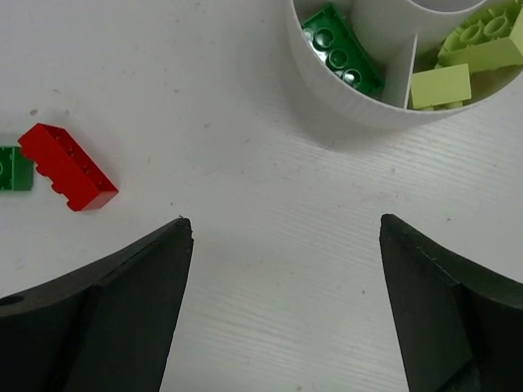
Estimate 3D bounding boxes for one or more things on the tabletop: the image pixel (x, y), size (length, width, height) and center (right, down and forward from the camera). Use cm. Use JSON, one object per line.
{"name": "red toy brick", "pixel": [57, 155], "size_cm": [6.7, 2.8, 3.2], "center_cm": [-13.1, -1.9, 28.9]}

